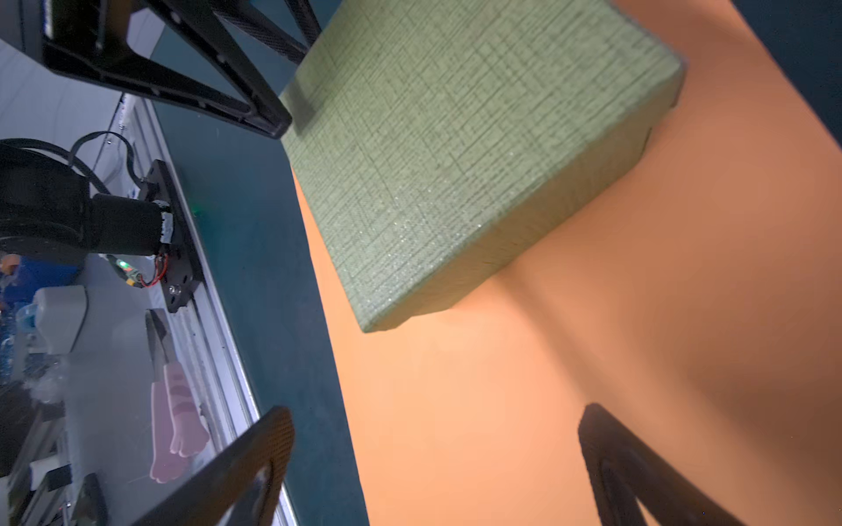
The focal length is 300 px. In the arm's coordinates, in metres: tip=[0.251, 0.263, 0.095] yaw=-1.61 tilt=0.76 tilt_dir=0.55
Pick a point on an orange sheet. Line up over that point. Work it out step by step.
Orange sheet: at (668, 311)
Where the gripper would land: (494, 375)
Gap right in the image ≈ 0.081 m
Gap up in the image ≈ 0.034 m
Image right, in the arm's axes = (cos(yaw), sin(yaw)) = (cos(-1.61), sin(-1.61)) = (-0.039, -0.999)
Image up, in the arm's axes = (-sin(yaw), cos(yaw)) = (0.999, -0.039)
Move = gap right × image right + gap up × image up = 0.081 × (-0.039, -0.999) + 0.034 × (0.999, -0.039) = (0.031, -0.082) m
Target = tip + move = (0.251, 0.263) + (0.031, -0.082) = (0.282, 0.181) m
Length of the move = √(0.031² + (-0.082)²) = 0.088 m
Lined up before moving (within 0.02 m)? 0.088 ≥ 0.02, so no
